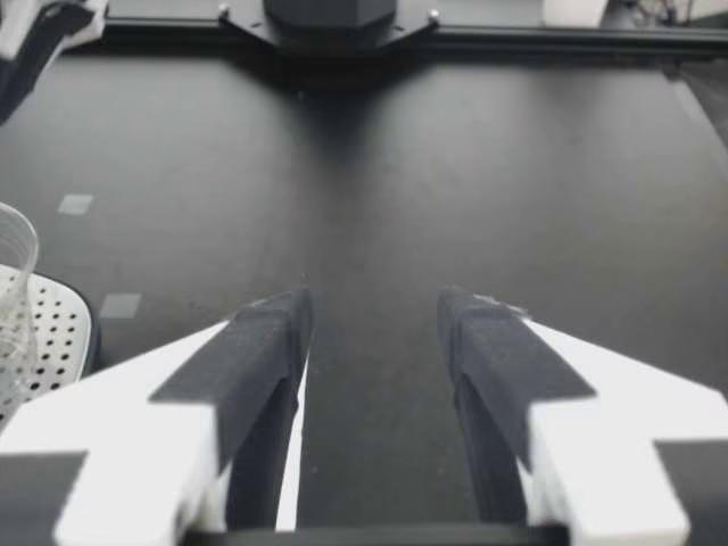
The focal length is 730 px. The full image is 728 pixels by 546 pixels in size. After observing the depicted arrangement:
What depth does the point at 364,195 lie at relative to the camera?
504 mm

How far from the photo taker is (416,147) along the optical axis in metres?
0.548

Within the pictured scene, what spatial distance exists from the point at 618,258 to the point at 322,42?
12.32 inches

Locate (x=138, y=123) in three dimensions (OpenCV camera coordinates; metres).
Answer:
(-0.192, -0.113, 0.561)

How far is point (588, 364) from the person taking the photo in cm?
8.1

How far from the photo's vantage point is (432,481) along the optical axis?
34.8 centimetres

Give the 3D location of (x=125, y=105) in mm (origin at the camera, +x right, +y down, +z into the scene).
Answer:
(-209, -131, 580)

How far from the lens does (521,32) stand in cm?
65.7

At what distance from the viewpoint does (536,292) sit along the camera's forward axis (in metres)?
0.441

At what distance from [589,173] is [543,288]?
130 mm

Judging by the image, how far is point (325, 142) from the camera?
21.60 inches

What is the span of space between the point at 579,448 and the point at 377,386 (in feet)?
1.084

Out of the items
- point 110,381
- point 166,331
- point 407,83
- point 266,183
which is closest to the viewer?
point 110,381

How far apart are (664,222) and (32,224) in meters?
0.420

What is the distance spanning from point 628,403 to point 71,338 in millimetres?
344

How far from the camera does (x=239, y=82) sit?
23.98 inches

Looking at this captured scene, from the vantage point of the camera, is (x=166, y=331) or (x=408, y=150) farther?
(x=408, y=150)

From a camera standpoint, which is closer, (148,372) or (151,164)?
(148,372)

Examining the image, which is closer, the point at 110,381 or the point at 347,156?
the point at 110,381

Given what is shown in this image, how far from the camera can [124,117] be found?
0.566 meters

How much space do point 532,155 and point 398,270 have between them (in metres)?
0.162

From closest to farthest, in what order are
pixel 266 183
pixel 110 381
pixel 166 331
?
pixel 110 381 → pixel 166 331 → pixel 266 183

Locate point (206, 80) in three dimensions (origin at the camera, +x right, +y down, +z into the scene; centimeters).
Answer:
(-15.2, -15.9, 61.1)
